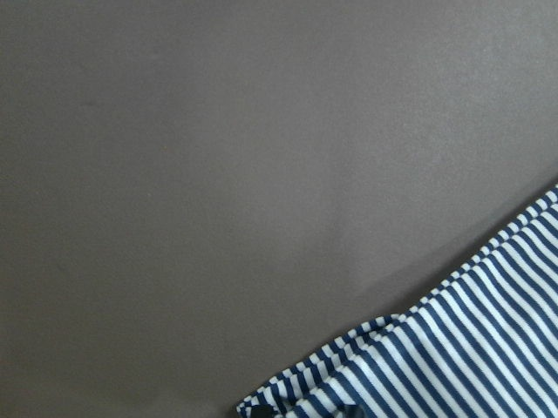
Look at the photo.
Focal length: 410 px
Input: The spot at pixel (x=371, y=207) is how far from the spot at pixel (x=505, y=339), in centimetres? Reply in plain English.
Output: The real-world distance between the spot at pixel (x=505, y=339) and the spot at pixel (x=371, y=207) is approximately 7.5 cm.
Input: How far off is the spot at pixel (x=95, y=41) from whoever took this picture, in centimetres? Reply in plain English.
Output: The spot at pixel (x=95, y=41) has a depth from the camera of 17.0 cm.
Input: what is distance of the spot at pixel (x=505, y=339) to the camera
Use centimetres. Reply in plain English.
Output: In this image, the depth of the spot at pixel (x=505, y=339) is roughly 16.2 cm.
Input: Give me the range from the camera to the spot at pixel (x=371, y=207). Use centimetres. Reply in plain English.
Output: The camera is separated from the spot at pixel (x=371, y=207) by 17.9 cm.
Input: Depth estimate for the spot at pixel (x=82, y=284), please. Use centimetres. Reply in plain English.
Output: Looking through the camera, the spot at pixel (x=82, y=284) is about 15.9 cm away.
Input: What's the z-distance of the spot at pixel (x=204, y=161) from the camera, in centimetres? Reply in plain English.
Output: The spot at pixel (x=204, y=161) sits 17.1 cm from the camera.
